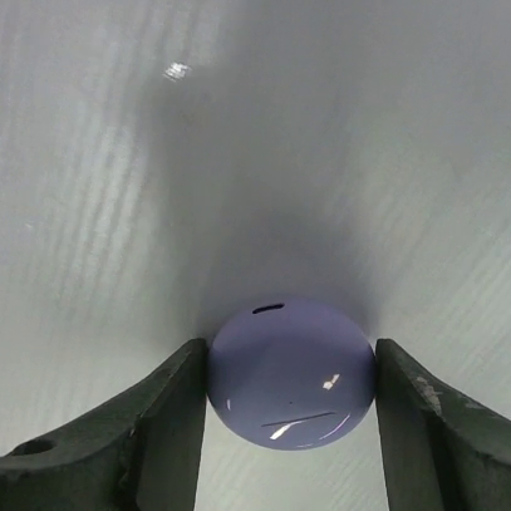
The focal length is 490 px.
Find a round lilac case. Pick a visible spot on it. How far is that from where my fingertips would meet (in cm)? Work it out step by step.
Where the fingertips would meet: pixel (291, 348), depth: about 14.9 cm
Round lilac case: pixel (293, 362), depth: about 13.1 cm
Forward = object depth - fingertip depth = 13.1 - 14.9 = -1.8 cm
Right of the fingertips: about 0.1 cm
Down from the fingertips: about 0.1 cm
Straight-line distance = sqrt(forward^2 + right^2 + down^2) = sqrt((-1.8)^2 + 0.1^2 + 0.1^2) = 1.8 cm
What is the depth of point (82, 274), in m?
0.133
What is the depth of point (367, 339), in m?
0.154
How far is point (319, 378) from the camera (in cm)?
13.2
